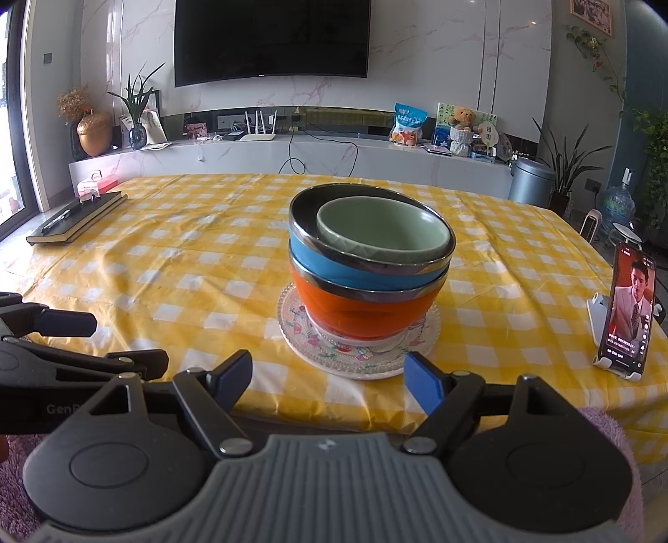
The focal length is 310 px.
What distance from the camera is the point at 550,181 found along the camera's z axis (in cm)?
131.1

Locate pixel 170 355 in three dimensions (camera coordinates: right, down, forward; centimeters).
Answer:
(-14.4, 6.8, 25.3)

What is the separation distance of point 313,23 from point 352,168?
923 mm

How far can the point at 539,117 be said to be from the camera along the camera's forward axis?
151.1 cm

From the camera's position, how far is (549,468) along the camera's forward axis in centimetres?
4.1

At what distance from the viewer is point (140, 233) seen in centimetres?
44.9

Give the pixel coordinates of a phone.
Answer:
[628, 311]

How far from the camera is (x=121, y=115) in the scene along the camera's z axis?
1.743 meters

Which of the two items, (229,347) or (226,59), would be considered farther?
(226,59)

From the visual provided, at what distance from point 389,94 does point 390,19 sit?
49.7 cm

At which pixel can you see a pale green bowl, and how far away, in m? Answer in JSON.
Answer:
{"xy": [380, 230], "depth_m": 0.261}

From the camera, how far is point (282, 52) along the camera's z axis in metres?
1.443

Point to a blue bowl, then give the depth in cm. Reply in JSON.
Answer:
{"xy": [332, 265], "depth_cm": 19.5}

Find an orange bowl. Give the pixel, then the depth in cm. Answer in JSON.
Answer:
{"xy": [359, 309], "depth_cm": 20.9}

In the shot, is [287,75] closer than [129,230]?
No

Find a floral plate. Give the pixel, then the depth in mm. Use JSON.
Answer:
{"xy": [359, 359], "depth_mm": 247}

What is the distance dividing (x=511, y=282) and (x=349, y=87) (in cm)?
171.5

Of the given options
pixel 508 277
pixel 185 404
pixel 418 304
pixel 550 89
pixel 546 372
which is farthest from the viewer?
pixel 550 89

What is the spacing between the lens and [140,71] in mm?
1535

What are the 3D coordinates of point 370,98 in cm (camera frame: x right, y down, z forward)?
(24.8, -110.2, 164.9)

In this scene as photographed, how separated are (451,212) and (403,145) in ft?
4.350

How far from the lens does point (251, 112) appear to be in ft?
5.708
